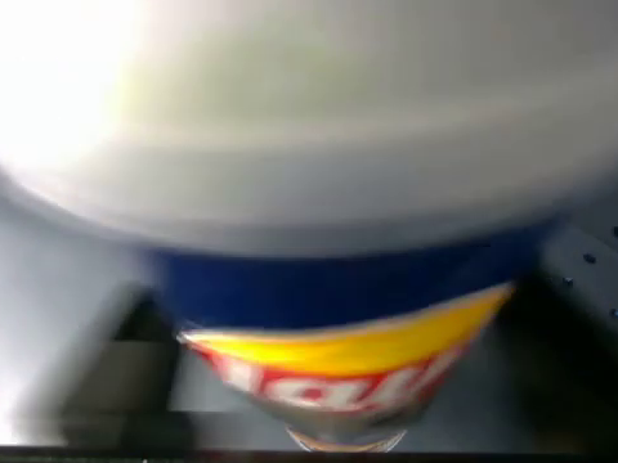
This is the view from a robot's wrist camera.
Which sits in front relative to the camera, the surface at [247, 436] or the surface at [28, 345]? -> The surface at [247, 436].
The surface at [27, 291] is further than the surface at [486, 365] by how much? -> 5.0 cm.
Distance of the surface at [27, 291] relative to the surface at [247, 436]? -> 17.1 cm.
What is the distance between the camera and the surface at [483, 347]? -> 21.9 cm.
